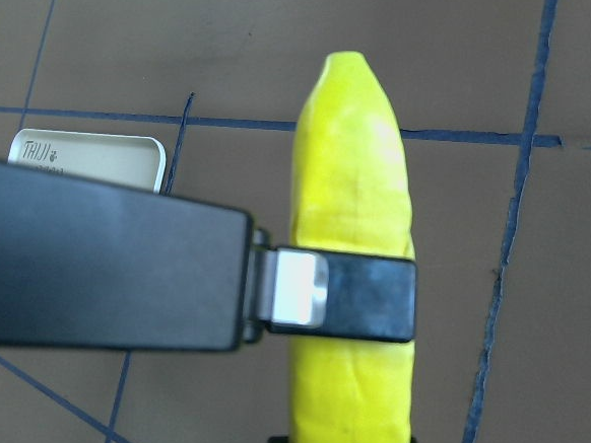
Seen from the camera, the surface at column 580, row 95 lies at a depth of 360 mm.
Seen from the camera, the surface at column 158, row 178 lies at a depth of 591 mm.
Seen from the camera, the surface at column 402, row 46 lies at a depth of 448 mm.
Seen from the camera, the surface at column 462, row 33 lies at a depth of 418 mm.
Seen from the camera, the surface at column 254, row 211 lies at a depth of 513 mm.
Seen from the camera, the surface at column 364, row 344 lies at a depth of 118 mm.
